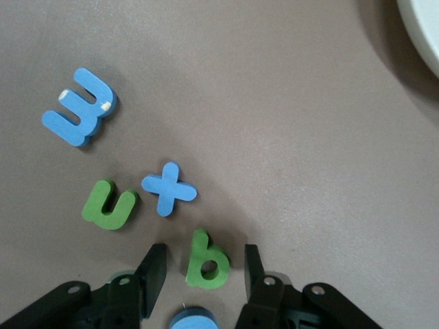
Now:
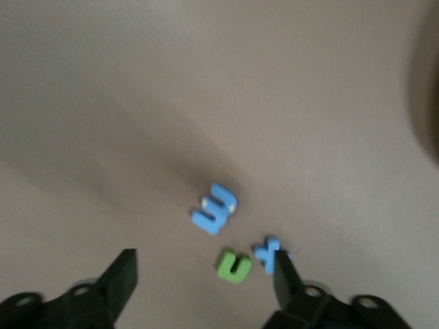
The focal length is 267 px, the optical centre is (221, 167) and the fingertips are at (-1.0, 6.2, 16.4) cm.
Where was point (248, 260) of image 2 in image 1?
[132, 193]
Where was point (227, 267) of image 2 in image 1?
[97, 203]
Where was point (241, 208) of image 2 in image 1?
[123, 112]
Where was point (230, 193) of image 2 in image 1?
[104, 82]
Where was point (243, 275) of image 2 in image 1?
[122, 217]
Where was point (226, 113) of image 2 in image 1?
out of view
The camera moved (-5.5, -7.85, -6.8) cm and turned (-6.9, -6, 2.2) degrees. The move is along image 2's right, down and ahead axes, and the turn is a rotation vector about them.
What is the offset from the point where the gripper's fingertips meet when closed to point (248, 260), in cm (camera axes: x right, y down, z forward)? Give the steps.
In image 1: (132, 193)
Lens distortion: small
With the camera's turn undone = (132, 193) rotated by (6.9, 6, -2.2) degrees = (163, 163)
Disparity in y = 163 - 260 = -97 px
Pixels from centre = 163 - 167 = -4 px
Depth = (focal length * move down - pixels from centre * move ahead) / disparity = (267 * (-7.85) - (-4) * (-6.8)) / (-97) = (-2095.95 - 27.2) / (-97) = -2123.15 / (-97) = 21.9 cm
Right of the camera = (x - centre x) * depth / focal length = (248 - 221) * 21.9 / 267 = 2.2 cm
Down from the camera = (y - centre y) * depth / focal length = (260 - 167) * 21.9 / 267 = 7.6 cm
From the fingertips = (right, down, depth) - fingertips = (2.2, 7.6, 21.9) - (-1.0, 6.2, 16.4) = (3.2, 1.4, 5.5) cm
If I closed now, would that point be between the fingertips? no
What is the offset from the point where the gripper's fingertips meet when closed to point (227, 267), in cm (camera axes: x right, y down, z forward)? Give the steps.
In image 1: (97, 203)
Lens distortion: small
With the camera's turn undone = (97, 203) rotated by (6.9, 6, -2.2) degrees = (131, 174)
Disparity in x = 131 - 227 = -96 px
Pixels from centre = 131 - 221 = -90 px
Depth = (focal length * move right - pixels from centre * move ahead) / disparity = (267 * (-5.5) - (-90) * (-6.8)) / (-96) = (-1468.5 - 612) / (-96) = -2080.5 / (-96) = 21.7 cm
Right of the camera = (x - centre x) * depth / focal length = (227 - 221) * 21.7 / 267 = 0.5 cm
Down from the camera = (y - centre y) * depth / focal length = (267 - 167) * 21.7 / 267 = 8.1 cm
From the fingertips = (right, down, depth) - fingertips = (0.5, 8.1, 21.7) - (-1.0, 6.2, 16.4) = (1.5, 1.9, 5.3) cm
If I closed now, would that point be between the fingertips? no
